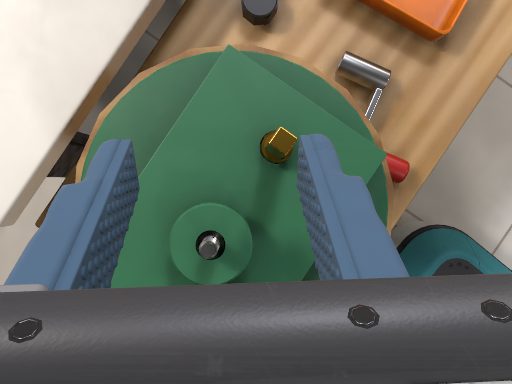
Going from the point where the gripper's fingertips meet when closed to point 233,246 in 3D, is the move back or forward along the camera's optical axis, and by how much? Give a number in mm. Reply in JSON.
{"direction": "forward", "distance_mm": 50}

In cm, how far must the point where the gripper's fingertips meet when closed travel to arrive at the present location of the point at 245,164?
6.6

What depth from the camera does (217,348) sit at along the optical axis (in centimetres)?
6.7

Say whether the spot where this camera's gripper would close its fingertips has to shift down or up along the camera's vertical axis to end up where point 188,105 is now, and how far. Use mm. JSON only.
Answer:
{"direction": "up", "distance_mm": 31}

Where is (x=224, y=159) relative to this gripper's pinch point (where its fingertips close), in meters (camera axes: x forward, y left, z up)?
(0.065, 0.002, 0.005)

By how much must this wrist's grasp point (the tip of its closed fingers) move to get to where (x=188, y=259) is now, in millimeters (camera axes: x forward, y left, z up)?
(49, 17, -41)

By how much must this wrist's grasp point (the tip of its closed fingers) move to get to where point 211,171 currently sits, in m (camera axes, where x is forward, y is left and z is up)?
(0.065, 0.008, 0.000)

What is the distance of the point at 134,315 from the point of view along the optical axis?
7.2cm

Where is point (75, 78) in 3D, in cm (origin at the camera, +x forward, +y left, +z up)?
(37.2, 14.3, 9.0)

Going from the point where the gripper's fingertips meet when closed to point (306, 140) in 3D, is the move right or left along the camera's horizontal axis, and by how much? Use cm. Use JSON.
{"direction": "right", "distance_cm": 3.0}

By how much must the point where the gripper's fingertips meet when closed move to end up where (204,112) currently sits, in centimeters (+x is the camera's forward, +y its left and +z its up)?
(6.4, 1.2, 2.8)

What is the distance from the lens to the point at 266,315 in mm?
72

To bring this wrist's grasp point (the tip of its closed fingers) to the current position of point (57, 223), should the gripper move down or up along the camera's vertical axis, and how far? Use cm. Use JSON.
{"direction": "down", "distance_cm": 1.8}

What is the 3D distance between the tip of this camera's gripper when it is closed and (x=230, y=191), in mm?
66

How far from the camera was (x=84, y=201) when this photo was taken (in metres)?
0.12

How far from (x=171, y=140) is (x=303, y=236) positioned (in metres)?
0.08

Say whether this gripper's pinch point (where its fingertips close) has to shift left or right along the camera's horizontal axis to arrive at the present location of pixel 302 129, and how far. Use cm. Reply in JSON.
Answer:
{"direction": "right", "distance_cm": 3.6}

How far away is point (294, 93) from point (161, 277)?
4.33 inches

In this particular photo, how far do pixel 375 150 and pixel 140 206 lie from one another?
11.7 centimetres

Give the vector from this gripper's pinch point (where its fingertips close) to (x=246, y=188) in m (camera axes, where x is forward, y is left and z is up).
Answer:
(0.065, -0.009, -0.009)
